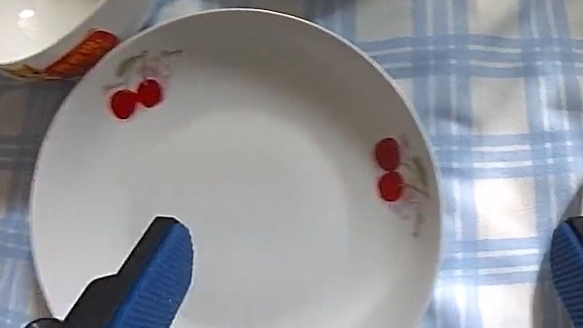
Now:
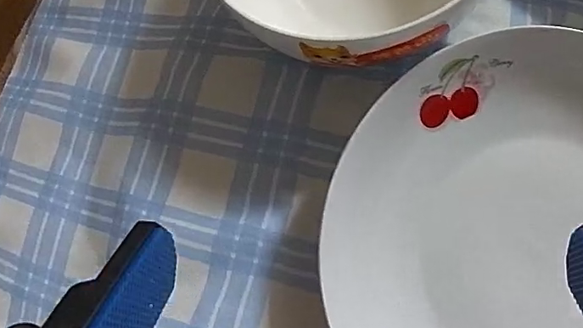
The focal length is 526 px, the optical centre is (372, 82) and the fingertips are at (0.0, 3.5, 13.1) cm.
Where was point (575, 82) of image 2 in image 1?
[246, 56]
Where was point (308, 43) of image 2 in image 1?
[7, 68]
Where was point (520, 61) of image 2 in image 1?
[189, 48]
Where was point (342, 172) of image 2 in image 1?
[41, 171]
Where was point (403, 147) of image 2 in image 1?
[103, 139]
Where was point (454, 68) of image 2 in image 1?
[128, 65]
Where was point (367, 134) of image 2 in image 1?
[61, 135]
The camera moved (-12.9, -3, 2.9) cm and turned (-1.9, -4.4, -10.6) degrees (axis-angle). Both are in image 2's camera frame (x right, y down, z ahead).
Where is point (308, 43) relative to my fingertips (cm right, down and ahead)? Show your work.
Same point in image 1: (7, 68)
Lens distortion: too large to triangulate
Depth by eye: about 19.0 cm
Right of the camera = (x - centre x) * depth / focal length = (308 - 372) * 19.0 / 526 = -2.3 cm
Down from the camera = (y - centre y) * depth / focal length = (43 - 82) * 19.0 / 526 = -1.4 cm
Offset = (right, down, depth) - fingertips = (-2.3, -1.4, 19.0) - (0.0, 3.5, 13.1) = (-2.3, -4.9, 5.9) cm
Would the fingertips close on that exact spot? no
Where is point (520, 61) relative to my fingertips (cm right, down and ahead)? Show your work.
Same point in image 1: (189, 48)
Lens distortion: small
With the camera's turn undone = (189, 48) rotated by (1.9, 4.4, 10.6) degrees = (243, 3)
Shift in x = 243 - 520 = -277 px
Pixels from centre = 243 - 372 = -129 px
Depth = (focal length * move right - pixels from centre * move ahead) / shift = (526 * (-12.9) - (-129) * 2.9) / (-277) = (-6785.4 - (-374.1)) / (-277) = -6411.3 / (-277) = 23.1 cm
Right of the camera: about 6.7 cm
Down from the camera: about -1.0 cm
Offset = (right, down, depth) - fingertips = (6.7, -1.0, 23.1) - (0.0, 3.5, 13.1) = (6.7, -4.5, 10.0) cm
Would the fingertips close on that exact spot? no
